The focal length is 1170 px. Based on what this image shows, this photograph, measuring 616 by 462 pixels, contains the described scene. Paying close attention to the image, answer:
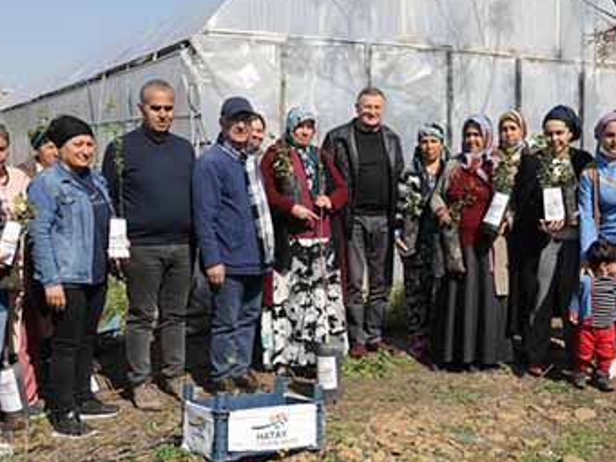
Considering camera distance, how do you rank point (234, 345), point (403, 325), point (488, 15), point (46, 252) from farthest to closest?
1. point (488, 15)
2. point (403, 325)
3. point (234, 345)
4. point (46, 252)

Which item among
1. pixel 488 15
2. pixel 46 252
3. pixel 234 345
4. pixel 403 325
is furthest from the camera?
pixel 488 15

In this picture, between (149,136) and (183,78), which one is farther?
(183,78)

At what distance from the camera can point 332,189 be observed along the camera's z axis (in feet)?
18.2

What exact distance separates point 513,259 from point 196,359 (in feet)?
5.17

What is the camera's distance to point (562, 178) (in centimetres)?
511

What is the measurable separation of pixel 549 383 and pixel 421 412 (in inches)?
34.7

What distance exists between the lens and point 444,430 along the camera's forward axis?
4.48m

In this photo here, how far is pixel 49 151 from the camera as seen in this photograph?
4.64 meters

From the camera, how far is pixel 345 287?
5.76 meters

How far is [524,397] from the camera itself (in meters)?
5.14

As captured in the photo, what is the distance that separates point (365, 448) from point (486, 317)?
1.64 metres

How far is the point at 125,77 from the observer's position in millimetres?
9466

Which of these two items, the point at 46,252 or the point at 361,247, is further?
the point at 361,247

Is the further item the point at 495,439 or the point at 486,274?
the point at 486,274

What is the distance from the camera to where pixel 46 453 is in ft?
14.1

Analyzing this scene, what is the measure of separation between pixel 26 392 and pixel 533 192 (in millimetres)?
2336

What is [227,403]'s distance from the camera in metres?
3.92

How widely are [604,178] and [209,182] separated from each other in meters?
1.74

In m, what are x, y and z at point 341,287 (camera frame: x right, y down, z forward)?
(0.16, 0.27, 5.59)

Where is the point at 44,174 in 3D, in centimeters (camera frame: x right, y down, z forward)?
(-94, -20, 430)

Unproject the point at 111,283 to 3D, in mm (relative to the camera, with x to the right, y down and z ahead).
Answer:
(-1272, 342, 7755)

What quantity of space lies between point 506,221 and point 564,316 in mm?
521
